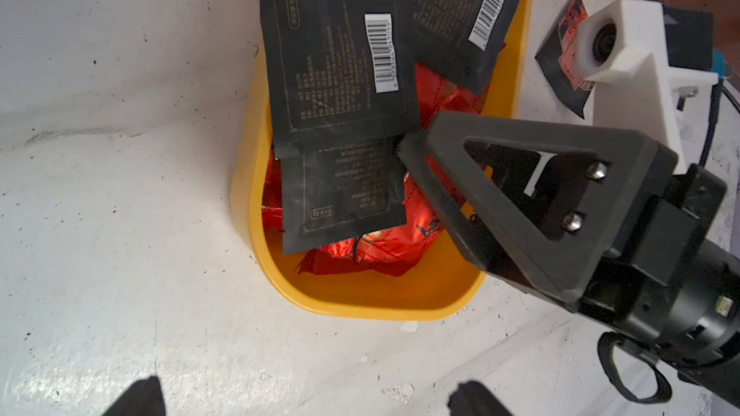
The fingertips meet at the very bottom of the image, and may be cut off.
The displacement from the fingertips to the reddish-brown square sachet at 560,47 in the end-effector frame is 23.2 cm right, 0.9 cm up and 33.1 cm forward.
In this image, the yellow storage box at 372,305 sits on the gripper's right.
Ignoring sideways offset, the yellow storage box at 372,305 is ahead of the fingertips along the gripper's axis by 9.7 cm.
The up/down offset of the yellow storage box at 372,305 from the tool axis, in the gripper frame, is 6.5 cm down.
